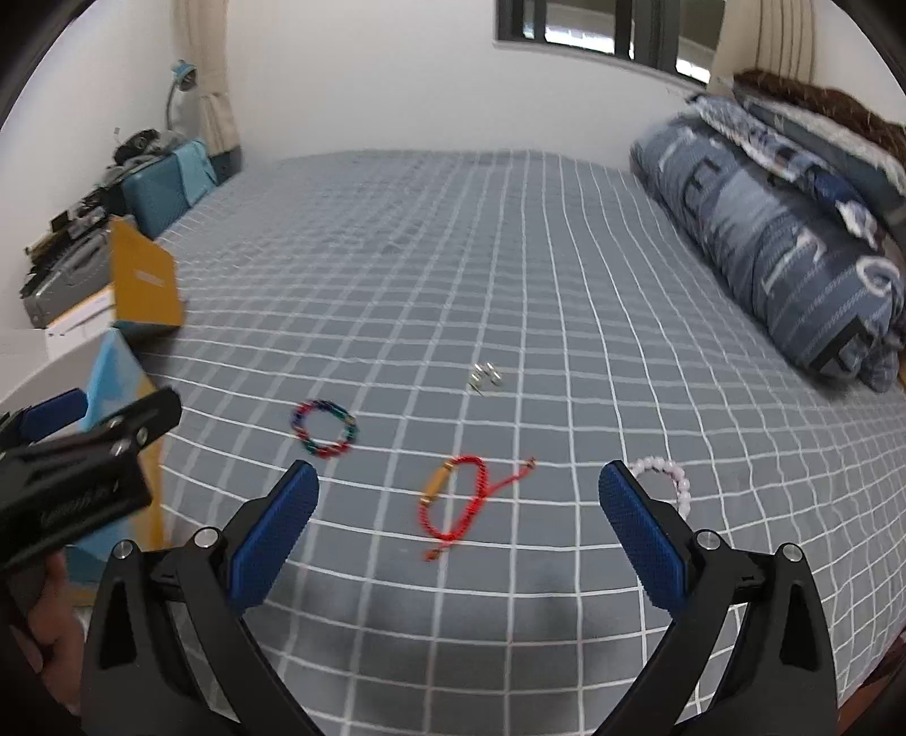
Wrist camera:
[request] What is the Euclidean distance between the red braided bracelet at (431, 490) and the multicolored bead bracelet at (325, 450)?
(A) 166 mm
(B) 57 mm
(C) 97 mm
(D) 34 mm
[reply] C
